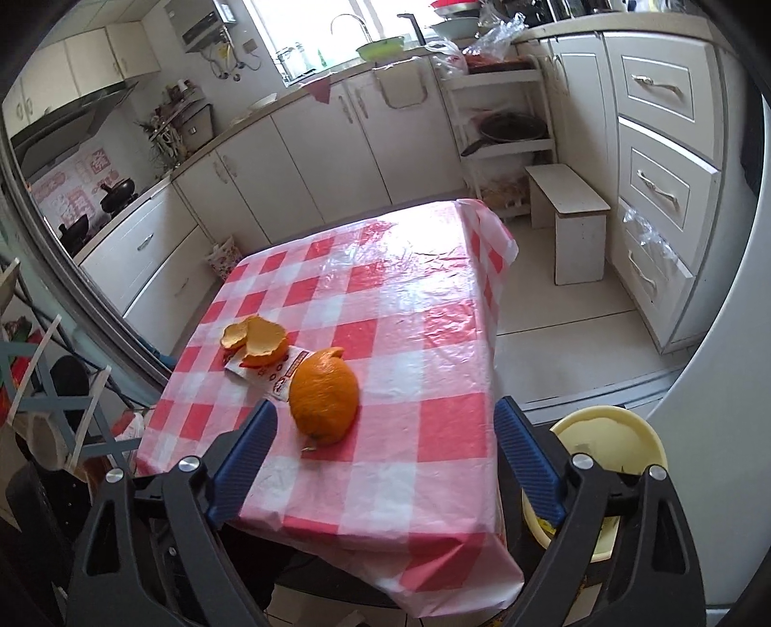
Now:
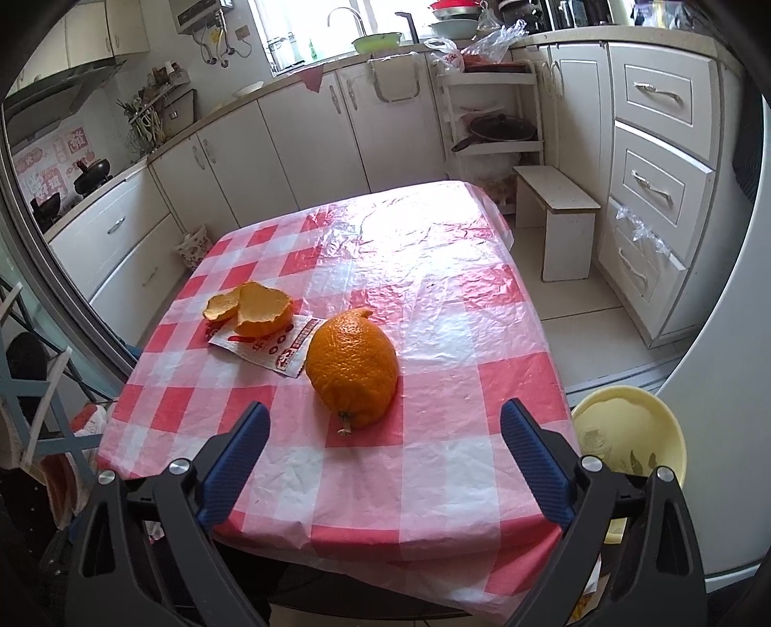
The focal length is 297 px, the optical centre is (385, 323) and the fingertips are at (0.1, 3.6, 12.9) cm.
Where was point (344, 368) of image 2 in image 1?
[311, 402]
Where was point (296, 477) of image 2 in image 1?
[278, 479]
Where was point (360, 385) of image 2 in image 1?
[321, 415]
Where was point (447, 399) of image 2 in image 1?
[390, 429]
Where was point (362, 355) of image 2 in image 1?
[325, 391]
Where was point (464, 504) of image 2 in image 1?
[385, 514]
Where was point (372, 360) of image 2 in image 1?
[333, 396]
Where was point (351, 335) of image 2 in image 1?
[318, 375]
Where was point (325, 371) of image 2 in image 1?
[297, 403]
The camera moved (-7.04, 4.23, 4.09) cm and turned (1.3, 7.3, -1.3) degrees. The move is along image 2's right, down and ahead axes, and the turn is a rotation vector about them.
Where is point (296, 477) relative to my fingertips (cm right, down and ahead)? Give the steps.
In image 1: (278, 479)
Lens distortion: too large to triangulate
Estimated depth ≈ 17.6 cm
Right of the camera ≈ -6.1 cm
Down from the camera ≈ 10.5 cm
Offset = (right, down, depth) - fingertips = (-6.1, 10.5, 17.6) - (0.1, 3.6, 12.9) = (-6.2, 6.9, 4.7) cm
Is that point where the fingertips would close? no
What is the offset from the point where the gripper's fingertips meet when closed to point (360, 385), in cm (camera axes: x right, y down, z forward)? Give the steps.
In image 1: (321, 415)
Lens distortion: small
Without the rotation = (321, 415) rotated by (-1.3, -7.3, 1.3) degrees = (277, 424)
Disparity in x = 277 - 360 = -83 px
Pixels from centre = 277 - 385 = -108 px
Depth = (focal length · move right - pixels from centre · move ahead) / disparity = (297 · (-7.04) - (-108) · 4.09) / (-83) = (-2090.88 - (-441.72)) / (-83) = -1649.16 / (-83) = 19.9 cm
Right of the camera = (x - centre x) · depth / focal length = (360 - 385) · 19.9 / 297 = -1.7 cm
Down from the camera = (y - centre y) · depth / focal length = (385 - 323) · 19.9 / 297 = 4.2 cm
Offset = (right, down, depth) - fingertips = (-1.7, 4.2, 19.9) - (0.1, 3.6, 12.9) = (-1.8, 0.6, 7.0) cm
Is that point where the fingertips would close? no
